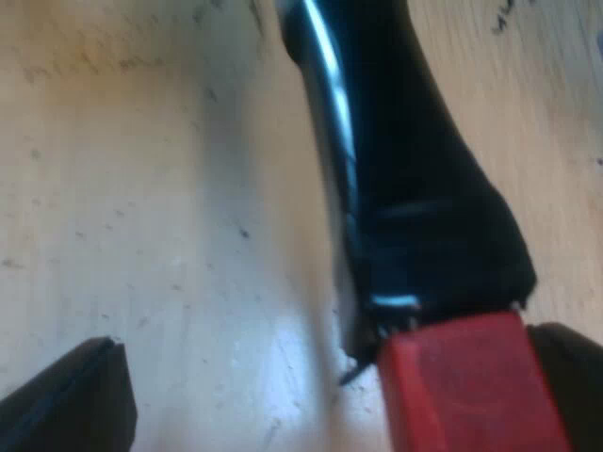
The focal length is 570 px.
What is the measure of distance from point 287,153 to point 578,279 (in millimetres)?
142

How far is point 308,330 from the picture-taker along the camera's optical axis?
242mm

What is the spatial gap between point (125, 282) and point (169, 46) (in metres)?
0.123

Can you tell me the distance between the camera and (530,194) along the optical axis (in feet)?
0.866

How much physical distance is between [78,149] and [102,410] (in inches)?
7.60

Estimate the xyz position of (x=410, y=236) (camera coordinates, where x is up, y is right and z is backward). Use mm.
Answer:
(1, 15, -85)

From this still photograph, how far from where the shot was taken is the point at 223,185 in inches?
10.39

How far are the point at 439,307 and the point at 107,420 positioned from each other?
67 mm

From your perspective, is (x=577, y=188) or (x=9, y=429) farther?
(x=577, y=188)

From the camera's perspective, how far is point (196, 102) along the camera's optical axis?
279mm

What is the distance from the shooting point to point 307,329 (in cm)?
24.2

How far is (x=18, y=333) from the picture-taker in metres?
0.240

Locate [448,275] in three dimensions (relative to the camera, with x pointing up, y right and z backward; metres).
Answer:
(-0.005, 0.020, -0.082)

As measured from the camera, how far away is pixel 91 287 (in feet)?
0.810

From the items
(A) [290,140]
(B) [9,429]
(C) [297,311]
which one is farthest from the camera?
(A) [290,140]

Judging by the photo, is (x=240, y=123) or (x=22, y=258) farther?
(x=240, y=123)

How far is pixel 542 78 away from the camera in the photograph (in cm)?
28.5

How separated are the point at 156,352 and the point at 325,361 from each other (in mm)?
70

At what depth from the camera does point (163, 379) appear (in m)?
0.234

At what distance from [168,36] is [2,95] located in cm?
8.5

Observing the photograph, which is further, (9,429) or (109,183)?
(109,183)

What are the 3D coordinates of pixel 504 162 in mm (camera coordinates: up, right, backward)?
(37, 91, -269)

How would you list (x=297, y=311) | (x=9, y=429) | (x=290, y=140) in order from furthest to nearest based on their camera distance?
(x=290, y=140), (x=297, y=311), (x=9, y=429)
